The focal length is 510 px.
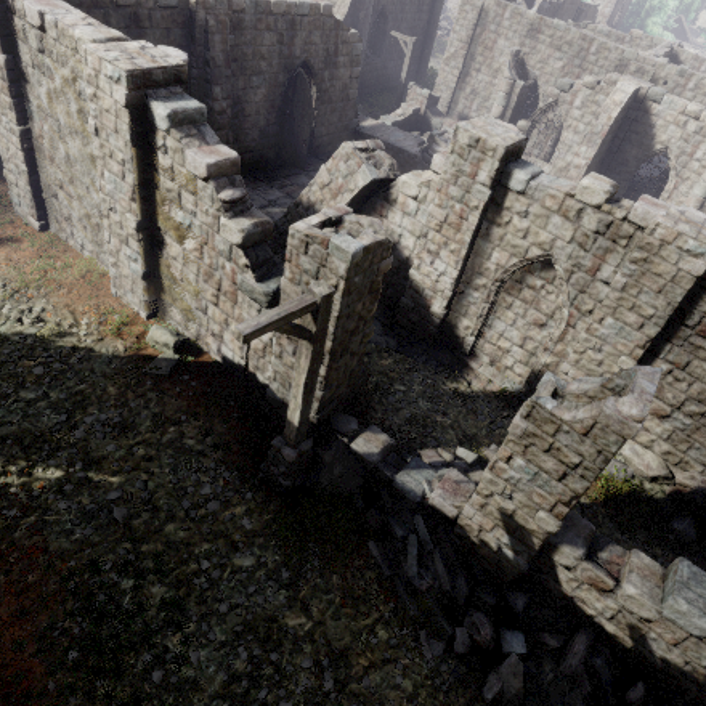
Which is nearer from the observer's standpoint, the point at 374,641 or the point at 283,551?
the point at 374,641

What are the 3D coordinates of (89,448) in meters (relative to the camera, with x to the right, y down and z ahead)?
(-4.81, 1.69, 10.45)

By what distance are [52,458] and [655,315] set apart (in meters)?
11.9

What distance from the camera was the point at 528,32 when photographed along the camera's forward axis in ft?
80.5

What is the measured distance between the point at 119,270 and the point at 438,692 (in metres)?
10.9

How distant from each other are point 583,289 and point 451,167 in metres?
4.14

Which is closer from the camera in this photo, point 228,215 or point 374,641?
point 374,641

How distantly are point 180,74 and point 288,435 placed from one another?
7.21m

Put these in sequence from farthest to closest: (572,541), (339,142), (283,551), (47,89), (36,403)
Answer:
1. (339,142)
2. (47,89)
3. (36,403)
4. (283,551)
5. (572,541)

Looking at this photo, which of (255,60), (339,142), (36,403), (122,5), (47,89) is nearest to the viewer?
(36,403)

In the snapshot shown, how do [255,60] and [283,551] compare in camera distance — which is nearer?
[283,551]

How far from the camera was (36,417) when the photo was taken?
10739mm

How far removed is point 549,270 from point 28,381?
11454 millimetres

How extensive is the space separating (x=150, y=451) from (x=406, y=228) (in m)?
7.95

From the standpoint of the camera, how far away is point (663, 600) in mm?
7671

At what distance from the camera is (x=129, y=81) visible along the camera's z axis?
9.30 meters

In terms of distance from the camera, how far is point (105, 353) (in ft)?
40.1

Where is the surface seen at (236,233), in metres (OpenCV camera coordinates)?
(-2.15, -2.31, 9.87)

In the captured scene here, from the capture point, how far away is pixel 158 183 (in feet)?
34.9

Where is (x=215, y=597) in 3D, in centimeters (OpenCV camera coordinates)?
(-210, 381, 892)

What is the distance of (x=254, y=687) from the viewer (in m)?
8.13

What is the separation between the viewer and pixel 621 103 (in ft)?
61.5

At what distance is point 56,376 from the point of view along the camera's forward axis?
11.5 metres
